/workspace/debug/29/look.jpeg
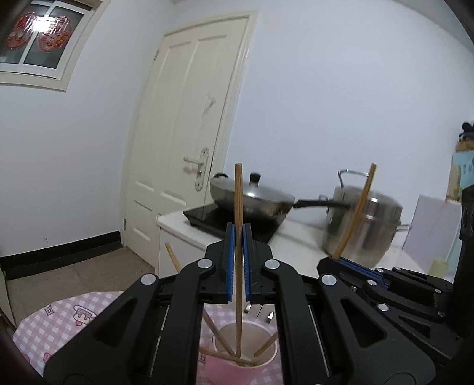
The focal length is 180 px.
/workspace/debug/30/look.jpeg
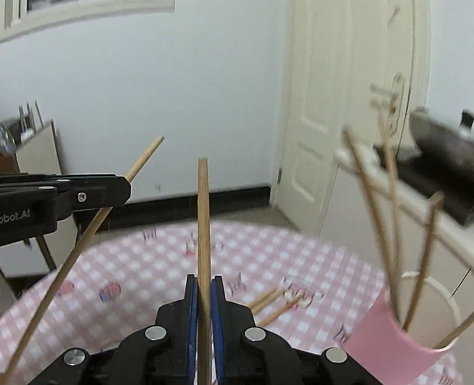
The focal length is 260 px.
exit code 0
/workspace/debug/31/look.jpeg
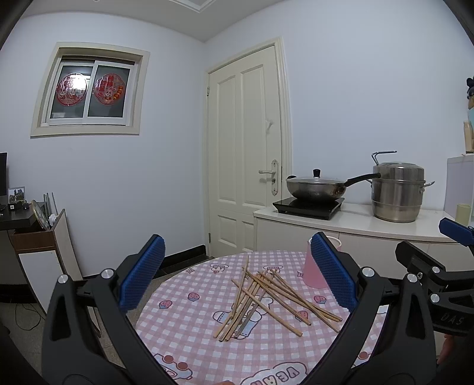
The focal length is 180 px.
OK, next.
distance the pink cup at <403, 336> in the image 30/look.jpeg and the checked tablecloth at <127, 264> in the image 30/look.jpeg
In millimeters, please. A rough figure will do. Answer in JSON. {"estimate_mm": 314}
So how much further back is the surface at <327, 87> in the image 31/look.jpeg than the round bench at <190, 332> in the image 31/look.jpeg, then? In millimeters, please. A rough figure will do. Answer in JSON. {"estimate_mm": 741}
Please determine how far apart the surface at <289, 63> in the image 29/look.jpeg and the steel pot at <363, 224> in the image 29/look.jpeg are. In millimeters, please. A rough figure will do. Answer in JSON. {"estimate_mm": 865}
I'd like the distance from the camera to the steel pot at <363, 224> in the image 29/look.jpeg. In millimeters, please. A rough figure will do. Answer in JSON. {"estimate_mm": 432}
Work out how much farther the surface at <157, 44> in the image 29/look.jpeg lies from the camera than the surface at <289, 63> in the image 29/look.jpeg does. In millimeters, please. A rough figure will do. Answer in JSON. {"estimate_mm": 402}
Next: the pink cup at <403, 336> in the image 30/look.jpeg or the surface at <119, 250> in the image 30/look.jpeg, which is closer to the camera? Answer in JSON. {"estimate": "pink cup at <403, 336> in the image 30/look.jpeg"}
